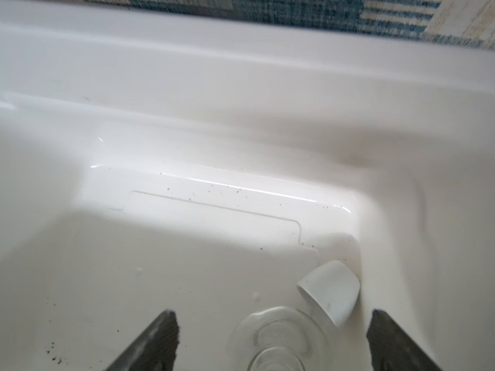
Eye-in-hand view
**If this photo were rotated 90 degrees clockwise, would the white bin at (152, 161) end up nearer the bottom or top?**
top

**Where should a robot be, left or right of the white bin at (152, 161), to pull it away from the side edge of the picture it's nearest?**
right

